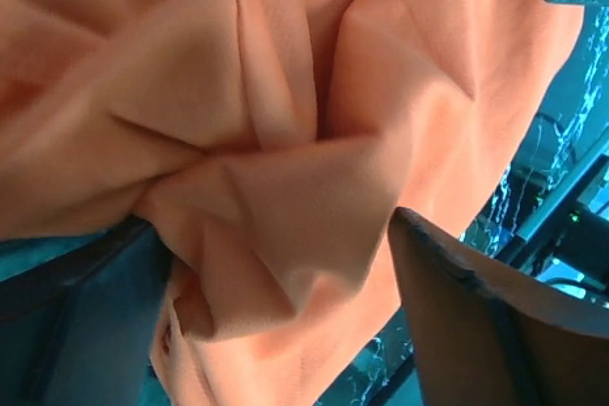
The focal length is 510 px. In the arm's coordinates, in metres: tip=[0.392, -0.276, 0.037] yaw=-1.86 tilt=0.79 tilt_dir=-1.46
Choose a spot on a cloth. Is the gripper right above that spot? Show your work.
Cloth: pixel (253, 39)
Spot straight below the gripper: (276, 215)
Error right in the image ≈ -0.007 m
Error up in the image ≈ 0.055 m
Image right, in the arm's axes = (cos(yaw), sin(yaw)) = (cos(-1.86), sin(-1.86)) = (-0.285, -0.958)
Image up, in the arm's axes = (-sin(yaw), cos(yaw)) = (0.958, -0.285)
Move = error right * image right + error up * image up = -0.007 * (-0.285, -0.958) + 0.055 * (0.958, -0.285) = (0.055, -0.009) m
Goal = tip + move = (0.392, -0.276) + (0.055, -0.009) = (0.447, -0.285) m
Length of the move = sqrt(0.055^2 + (-0.009)^2) = 0.056 m
Lined up (within 0.02 m)? 0.056 >= 0.02, so no
